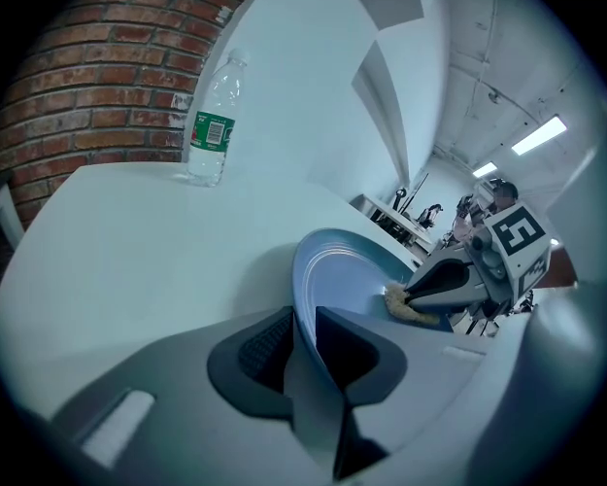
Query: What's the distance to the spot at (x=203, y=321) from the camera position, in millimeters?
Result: It's 87 millimeters away.
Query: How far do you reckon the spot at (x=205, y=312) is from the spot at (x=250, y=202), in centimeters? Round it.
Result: It comes to 20 centimeters.
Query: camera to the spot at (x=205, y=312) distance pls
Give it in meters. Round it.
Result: The depth is 0.09 meters.
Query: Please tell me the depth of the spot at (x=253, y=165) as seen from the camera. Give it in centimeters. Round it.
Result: Estimated at 38 centimeters.
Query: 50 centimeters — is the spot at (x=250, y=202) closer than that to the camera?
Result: yes
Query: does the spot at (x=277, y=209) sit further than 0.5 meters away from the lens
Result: no
